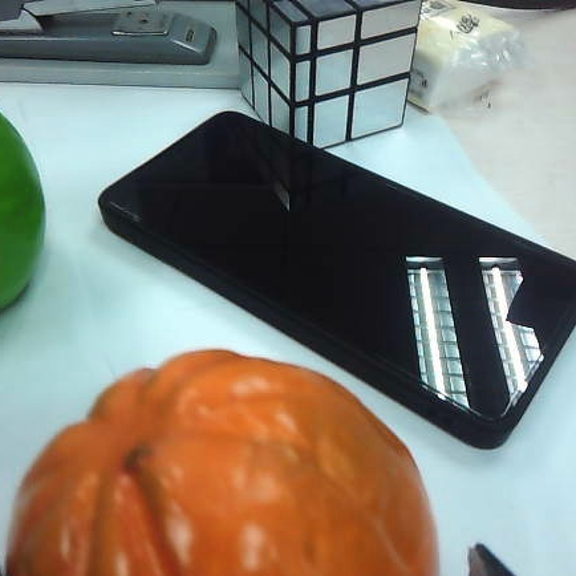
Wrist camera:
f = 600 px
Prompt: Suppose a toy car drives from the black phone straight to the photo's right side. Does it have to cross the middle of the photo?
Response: no

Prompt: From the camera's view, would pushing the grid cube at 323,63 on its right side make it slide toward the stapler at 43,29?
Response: yes

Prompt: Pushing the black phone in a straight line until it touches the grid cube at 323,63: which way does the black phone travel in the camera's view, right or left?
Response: left

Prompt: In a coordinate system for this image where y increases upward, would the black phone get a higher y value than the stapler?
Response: no

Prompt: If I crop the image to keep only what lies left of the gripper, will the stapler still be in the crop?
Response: yes

